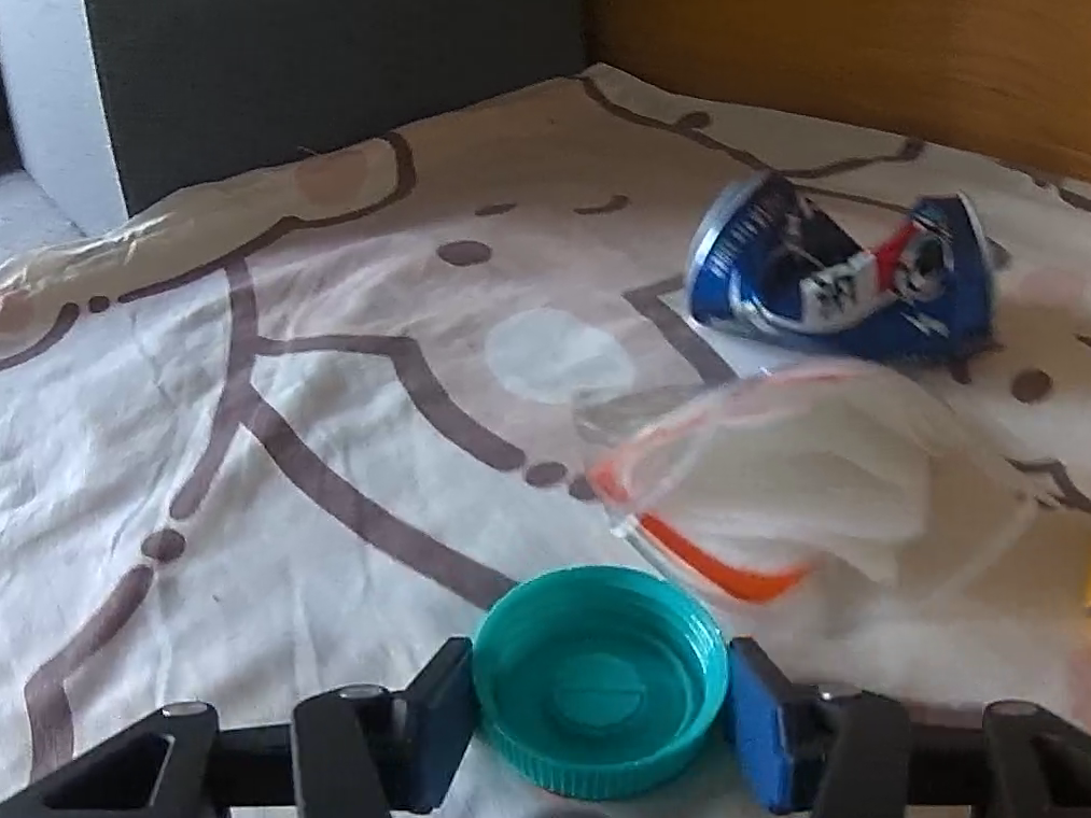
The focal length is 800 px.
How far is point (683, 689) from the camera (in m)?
0.148
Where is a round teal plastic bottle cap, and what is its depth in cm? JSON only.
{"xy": [600, 696], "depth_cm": 14.9}
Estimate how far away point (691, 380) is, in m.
0.258
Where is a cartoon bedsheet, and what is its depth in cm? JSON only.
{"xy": [65, 439], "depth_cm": 24.3}
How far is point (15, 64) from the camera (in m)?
0.530
